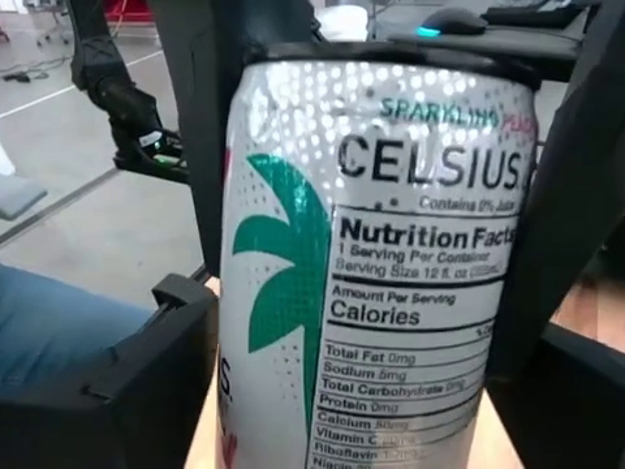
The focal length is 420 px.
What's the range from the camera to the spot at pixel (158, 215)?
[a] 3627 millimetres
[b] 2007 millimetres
[b] 2007 millimetres
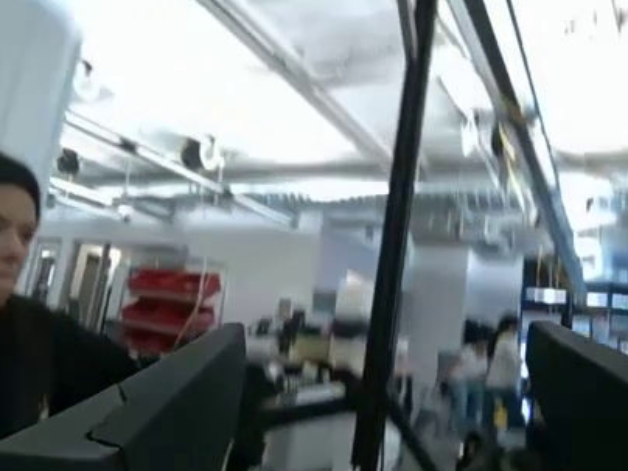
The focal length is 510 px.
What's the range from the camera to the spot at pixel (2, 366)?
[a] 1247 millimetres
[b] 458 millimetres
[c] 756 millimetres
[c] 756 millimetres
